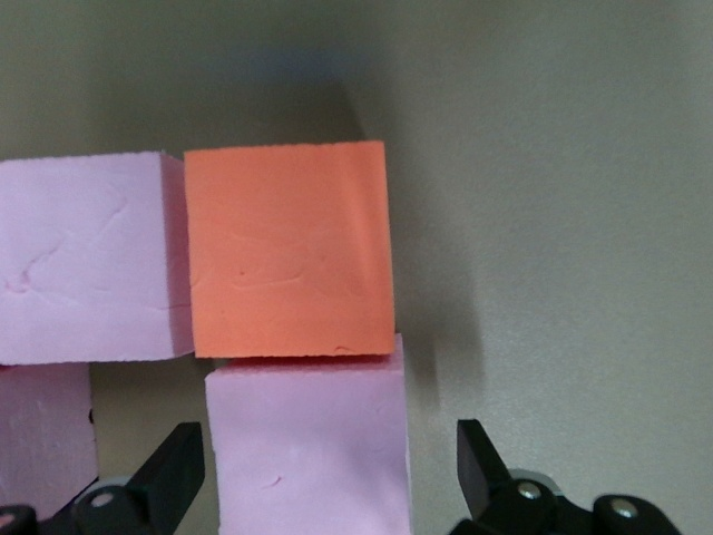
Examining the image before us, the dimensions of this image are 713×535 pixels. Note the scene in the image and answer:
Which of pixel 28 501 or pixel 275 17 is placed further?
pixel 275 17

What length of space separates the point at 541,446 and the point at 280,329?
4.87 inches

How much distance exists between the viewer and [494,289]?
0.576 feet

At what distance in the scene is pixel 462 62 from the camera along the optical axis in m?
0.174

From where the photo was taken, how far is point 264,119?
0.597ft

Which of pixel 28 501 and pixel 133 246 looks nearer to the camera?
pixel 133 246

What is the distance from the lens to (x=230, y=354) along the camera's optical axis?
125 mm

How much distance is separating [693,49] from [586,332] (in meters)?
0.118

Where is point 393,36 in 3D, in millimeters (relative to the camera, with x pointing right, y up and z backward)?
(14, 96, -176)

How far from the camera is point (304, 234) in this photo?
122 millimetres

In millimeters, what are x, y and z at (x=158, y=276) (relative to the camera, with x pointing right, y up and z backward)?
(-58, -2, -125)

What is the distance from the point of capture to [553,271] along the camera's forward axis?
17.3 centimetres

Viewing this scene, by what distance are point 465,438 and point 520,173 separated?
105mm

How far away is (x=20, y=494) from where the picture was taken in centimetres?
14.9

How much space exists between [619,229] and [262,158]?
0.141 meters

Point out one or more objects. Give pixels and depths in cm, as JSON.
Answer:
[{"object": "pink block", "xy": [306, 446], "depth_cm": 12.4}]

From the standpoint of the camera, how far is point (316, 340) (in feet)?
0.402

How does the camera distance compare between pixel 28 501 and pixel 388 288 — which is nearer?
pixel 388 288
